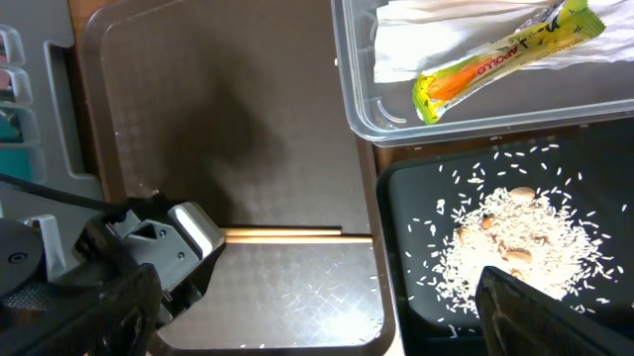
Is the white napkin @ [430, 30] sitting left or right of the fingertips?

The answer is right.

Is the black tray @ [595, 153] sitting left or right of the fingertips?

The answer is right.

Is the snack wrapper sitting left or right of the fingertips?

The answer is right.

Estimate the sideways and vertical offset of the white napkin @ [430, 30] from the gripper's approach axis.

Move the gripper 9.2 cm to the right and 7.2 cm up.

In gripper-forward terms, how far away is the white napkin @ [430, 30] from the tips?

I'd say 21.1 cm.

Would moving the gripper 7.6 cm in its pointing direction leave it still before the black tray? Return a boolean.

true

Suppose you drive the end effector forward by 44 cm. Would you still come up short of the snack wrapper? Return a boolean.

false

